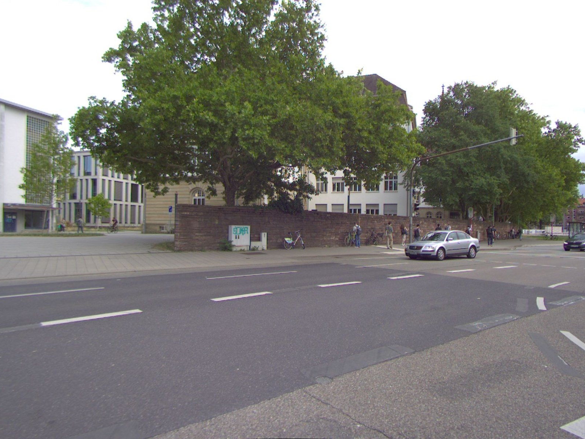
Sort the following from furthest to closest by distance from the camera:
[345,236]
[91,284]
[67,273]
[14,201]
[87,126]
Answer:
[14,201] > [345,236] > [87,126] > [67,273] > [91,284]

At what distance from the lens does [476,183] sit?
33648mm

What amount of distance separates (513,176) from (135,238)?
35271 millimetres

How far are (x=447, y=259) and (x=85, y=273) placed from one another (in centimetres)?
1301

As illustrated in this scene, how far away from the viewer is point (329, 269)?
449 inches

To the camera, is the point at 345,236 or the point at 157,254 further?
the point at 345,236

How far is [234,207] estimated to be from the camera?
2001 centimetres

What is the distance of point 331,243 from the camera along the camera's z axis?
23.4m

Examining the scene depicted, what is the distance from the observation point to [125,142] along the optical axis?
20.4 metres

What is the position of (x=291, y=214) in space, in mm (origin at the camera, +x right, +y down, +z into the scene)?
(-67, -323, 22533)

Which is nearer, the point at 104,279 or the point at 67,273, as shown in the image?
the point at 104,279

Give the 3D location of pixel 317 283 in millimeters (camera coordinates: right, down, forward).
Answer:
(604, 1483, 8696)

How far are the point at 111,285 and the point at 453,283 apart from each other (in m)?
8.18

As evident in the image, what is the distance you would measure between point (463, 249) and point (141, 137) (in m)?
18.2

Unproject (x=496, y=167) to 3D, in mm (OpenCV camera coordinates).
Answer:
(19546, -4786, 34462)

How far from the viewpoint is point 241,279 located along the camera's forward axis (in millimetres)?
9286

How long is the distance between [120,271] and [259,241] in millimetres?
10076

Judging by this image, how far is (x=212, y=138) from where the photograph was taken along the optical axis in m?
15.9

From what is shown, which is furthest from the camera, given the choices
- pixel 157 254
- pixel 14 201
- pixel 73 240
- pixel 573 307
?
pixel 14 201

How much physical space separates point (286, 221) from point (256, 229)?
2.23 meters

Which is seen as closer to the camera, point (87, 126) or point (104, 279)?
point (104, 279)

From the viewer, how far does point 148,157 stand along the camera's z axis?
23.3 metres

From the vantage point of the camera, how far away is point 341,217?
2548 cm
